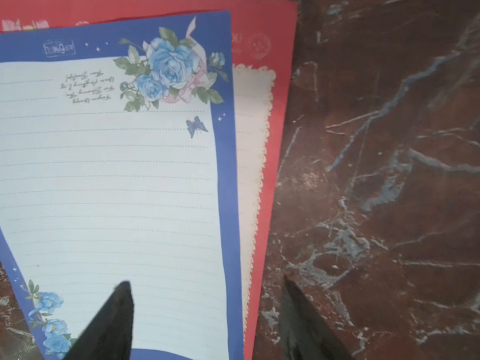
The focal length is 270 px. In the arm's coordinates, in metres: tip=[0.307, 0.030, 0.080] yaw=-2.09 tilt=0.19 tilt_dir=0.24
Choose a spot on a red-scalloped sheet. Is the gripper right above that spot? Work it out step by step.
Red-scalloped sheet: pixel (261, 17)
Where the gripper would land: (220, 197)
Gap right in the image: about 0.016 m
Gap up in the image: about 0.087 m
Image right, in the arm's axes = (cos(yaw), sin(yaw)) = (cos(-2.09), sin(-2.09)) = (-0.496, -0.868)
Image up, in the arm's axes = (-sin(yaw), cos(yaw)) = (0.868, -0.496)
Move = gap right * image right + gap up * image up = 0.016 * (-0.496, -0.868) + 0.087 * (0.868, -0.496) = (0.068, -0.057) m
New position = tip + move = (0.307, 0.030) + (0.068, -0.057) = (0.375, -0.027) m
Length of the move = sqrt(0.068^2 + (-0.057)^2) = 0.089 m
Lined up (within 0.02 m)? 0.089 >= 0.02, so no
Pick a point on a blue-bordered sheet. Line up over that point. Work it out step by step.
Blue-bordered sheet: pixel (91, 114)
Where the gripper would land: (220, 197)
Gap right in the image: about -0.074 m
Gap up in the image: about 0.042 m
Image right, in the arm's axes = (cos(yaw), sin(yaw)) = (cos(-2.09), sin(-2.09)) = (-0.496, -0.868)
Image up, in the arm's axes = (-sin(yaw), cos(yaw)) = (0.868, -0.496)
Move = gap right * image right + gap up * image up = -0.074 * (-0.496, -0.868) + 0.042 * (0.868, -0.496) = (0.073, 0.043) m
New position = tip + move = (0.307, 0.030) + (0.073, 0.043) = (0.380, 0.073) m
Length of the move = sqrt(0.073^2 + 0.043^2) = 0.085 m
Lined up before moving (within 0.02 m)? 0.085 >= 0.02, so no
